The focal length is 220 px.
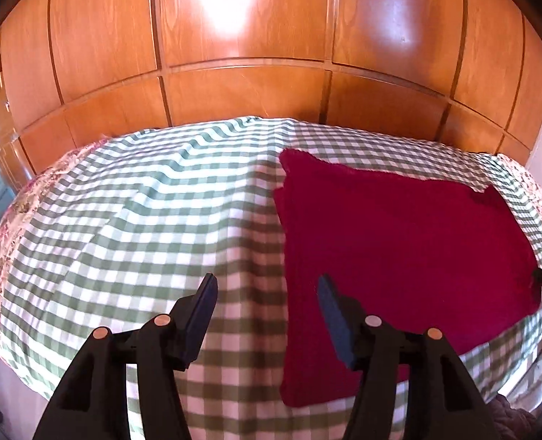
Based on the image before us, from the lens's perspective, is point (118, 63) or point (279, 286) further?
point (118, 63)

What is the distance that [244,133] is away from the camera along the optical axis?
406 millimetres

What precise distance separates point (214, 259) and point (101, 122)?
59.8 cm

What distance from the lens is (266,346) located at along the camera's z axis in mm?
160

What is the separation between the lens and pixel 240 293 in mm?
187

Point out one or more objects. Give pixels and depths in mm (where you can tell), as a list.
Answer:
- wooden panelled wall (248, 73): 424 mm
- red garment (392, 242)
- checked bedcover (151, 213): 264 mm

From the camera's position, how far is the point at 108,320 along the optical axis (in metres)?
0.156

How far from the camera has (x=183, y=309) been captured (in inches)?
3.19

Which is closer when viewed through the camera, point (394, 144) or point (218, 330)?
point (218, 330)

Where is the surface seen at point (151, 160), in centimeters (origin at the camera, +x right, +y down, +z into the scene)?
(-20.7, -10.4, 33.6)

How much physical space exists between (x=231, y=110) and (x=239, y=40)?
18.0 centimetres

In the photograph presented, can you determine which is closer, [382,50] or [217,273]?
[217,273]

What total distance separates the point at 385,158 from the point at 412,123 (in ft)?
0.943

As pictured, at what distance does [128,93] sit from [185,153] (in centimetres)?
33.2

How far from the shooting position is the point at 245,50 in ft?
1.253

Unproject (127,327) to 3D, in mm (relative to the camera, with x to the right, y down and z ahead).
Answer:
(-133, 100, 156)

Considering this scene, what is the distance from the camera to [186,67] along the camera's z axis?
399 mm

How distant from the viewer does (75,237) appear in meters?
0.224
